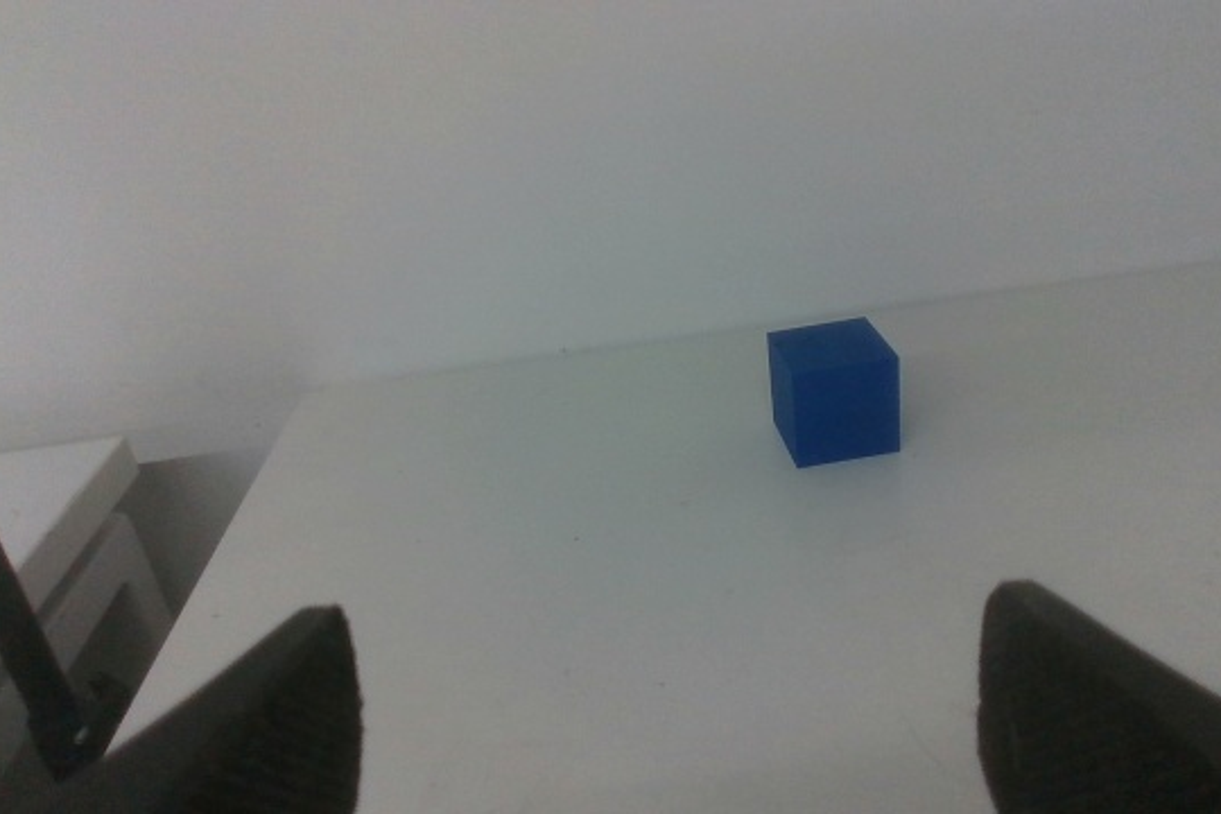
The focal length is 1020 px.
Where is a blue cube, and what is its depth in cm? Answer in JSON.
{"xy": [840, 390], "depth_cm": 47.2}
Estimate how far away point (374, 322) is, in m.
0.646
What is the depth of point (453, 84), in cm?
58.3
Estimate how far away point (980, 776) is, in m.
0.319
